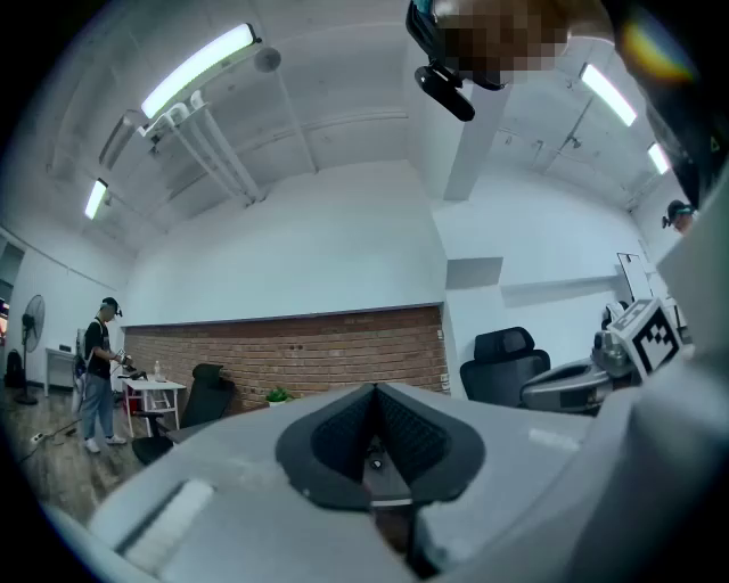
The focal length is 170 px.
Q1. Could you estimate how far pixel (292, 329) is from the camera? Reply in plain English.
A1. That's 1.25 m.

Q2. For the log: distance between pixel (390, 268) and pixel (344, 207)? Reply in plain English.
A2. Roughly 0.74 m.

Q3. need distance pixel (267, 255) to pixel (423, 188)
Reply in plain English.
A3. Best guess: 1.55 m.

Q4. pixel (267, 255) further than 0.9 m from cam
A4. yes

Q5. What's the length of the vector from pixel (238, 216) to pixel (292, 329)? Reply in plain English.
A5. Estimated: 1.52 m.

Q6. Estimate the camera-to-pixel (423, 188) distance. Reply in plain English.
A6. Close to 1.42 m.

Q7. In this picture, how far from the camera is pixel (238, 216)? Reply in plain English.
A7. 1.61 m from the camera.

